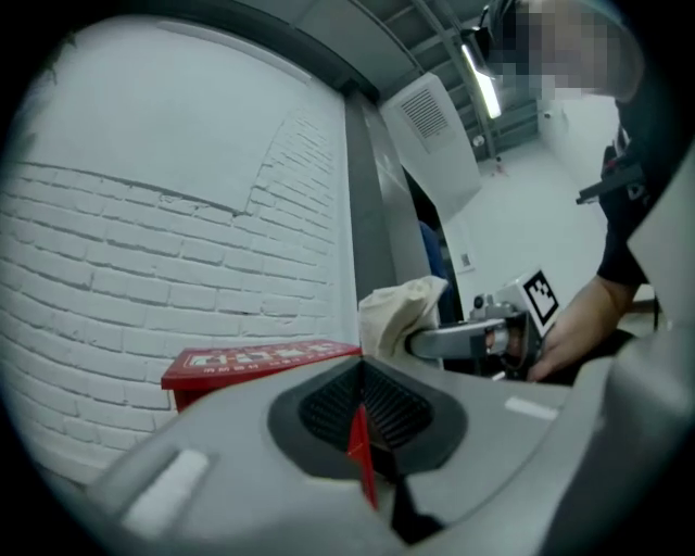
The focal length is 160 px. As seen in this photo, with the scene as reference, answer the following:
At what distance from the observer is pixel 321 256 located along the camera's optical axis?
0.651 m

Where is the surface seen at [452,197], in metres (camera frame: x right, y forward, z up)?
(1.908, 2.688, 1.516)

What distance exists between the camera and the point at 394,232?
0.631 m

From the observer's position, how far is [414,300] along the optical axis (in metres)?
0.137

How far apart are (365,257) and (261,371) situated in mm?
551

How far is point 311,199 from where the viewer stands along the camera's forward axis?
0.688 m

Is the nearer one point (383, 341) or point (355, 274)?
point (383, 341)

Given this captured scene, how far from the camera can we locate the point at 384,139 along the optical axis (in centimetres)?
105.3

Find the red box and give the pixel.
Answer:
[255, 356]

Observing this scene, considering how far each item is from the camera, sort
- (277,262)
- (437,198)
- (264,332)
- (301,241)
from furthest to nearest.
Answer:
(437,198), (301,241), (277,262), (264,332)

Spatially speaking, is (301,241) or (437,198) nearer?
(301,241)

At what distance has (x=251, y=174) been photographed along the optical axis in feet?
1.635

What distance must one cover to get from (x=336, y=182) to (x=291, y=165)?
27.3 centimetres

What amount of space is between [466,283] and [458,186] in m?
1.755

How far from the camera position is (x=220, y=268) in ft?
1.258

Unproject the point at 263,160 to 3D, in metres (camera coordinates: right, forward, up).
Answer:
(-0.375, 0.547, 0.483)

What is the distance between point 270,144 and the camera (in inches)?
23.13

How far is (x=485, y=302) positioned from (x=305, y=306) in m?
0.503
